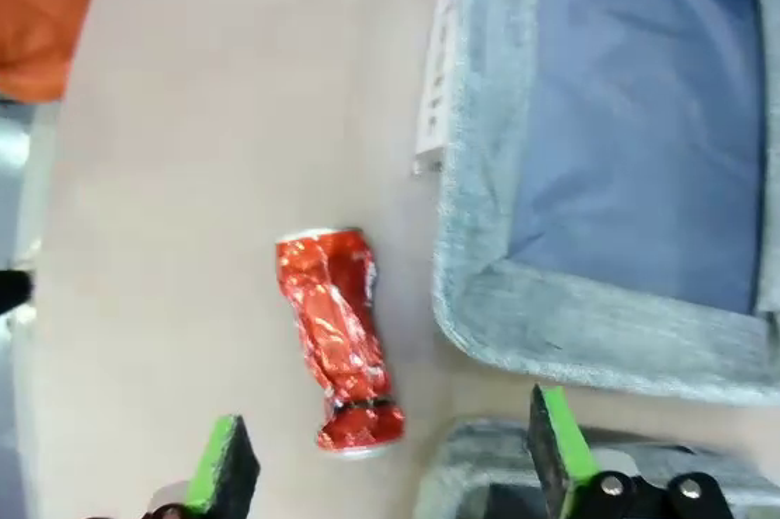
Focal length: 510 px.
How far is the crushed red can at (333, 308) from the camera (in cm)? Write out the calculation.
Physical size ~ 11.9 cm
Edges: (318, 229), (361, 451)
Apparent size = sqrt((361 - 318)**2 + (451 - 229)**2) = 226 px
Depth = focal length * physical size / apparent size = 510 * 11.9 / 226 = 26.9 cm
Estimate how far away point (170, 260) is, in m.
0.336
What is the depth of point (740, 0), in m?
0.244
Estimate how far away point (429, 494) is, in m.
0.254
